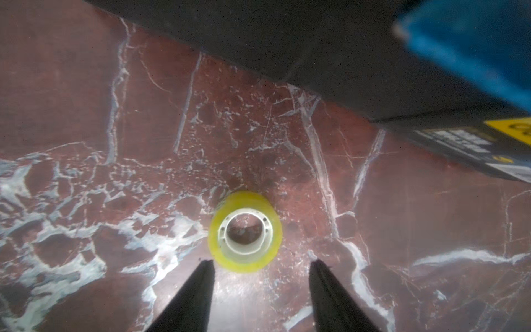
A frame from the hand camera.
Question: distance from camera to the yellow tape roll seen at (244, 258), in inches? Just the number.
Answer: 4.9

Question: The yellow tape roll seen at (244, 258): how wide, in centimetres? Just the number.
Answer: 4.8

